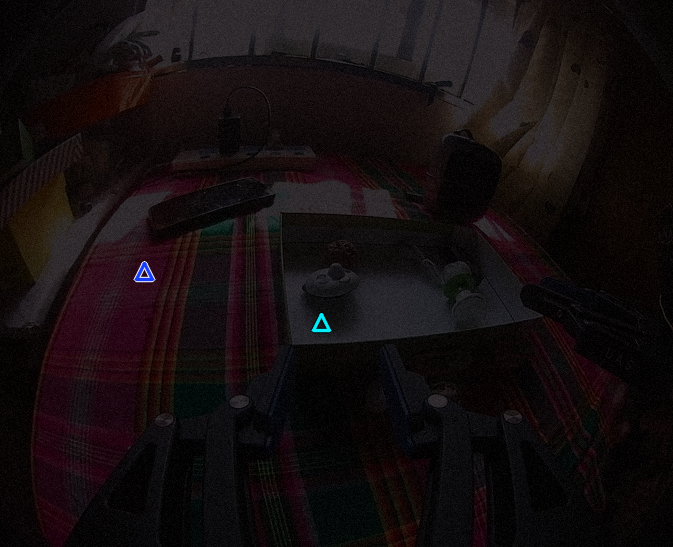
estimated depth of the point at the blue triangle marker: 20.0 centimetres
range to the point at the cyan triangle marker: 19.6 centimetres
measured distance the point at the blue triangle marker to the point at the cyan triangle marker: 17.9 centimetres
